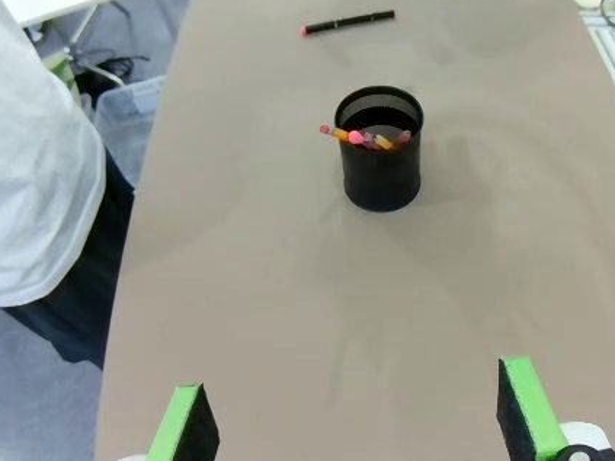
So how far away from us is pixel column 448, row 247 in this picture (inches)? It's 19.8 in away.
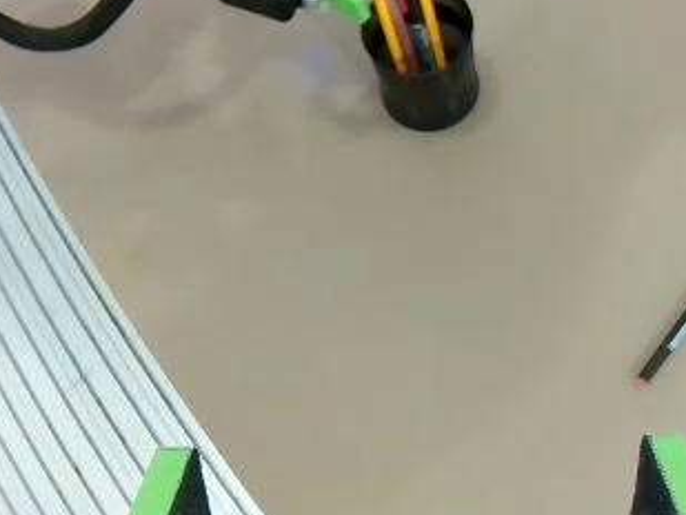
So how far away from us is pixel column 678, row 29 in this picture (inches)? It's 24.8 in away.
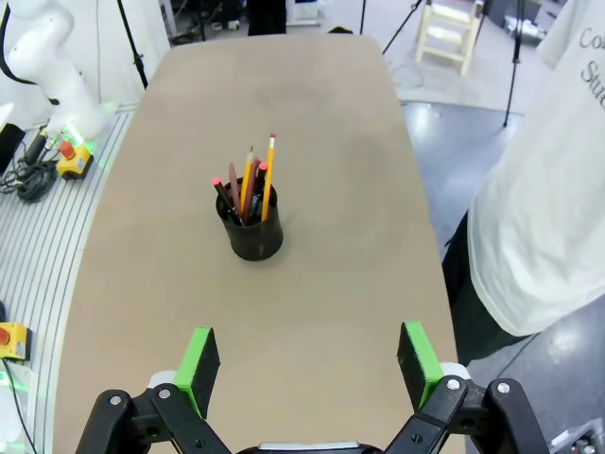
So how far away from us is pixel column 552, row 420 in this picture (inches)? It's 42.6 in away.
